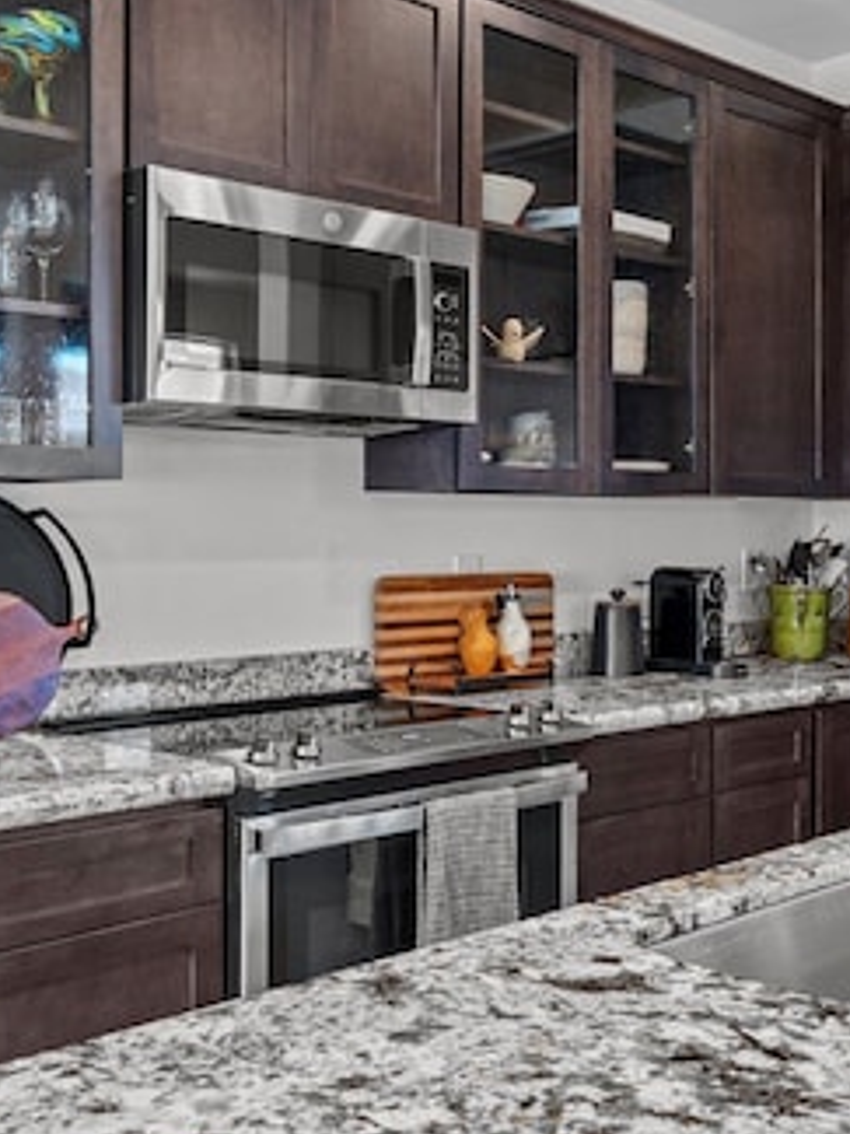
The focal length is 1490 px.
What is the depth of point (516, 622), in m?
3.729
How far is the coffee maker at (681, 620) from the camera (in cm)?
400.8
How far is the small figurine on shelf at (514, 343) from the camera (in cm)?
348.0
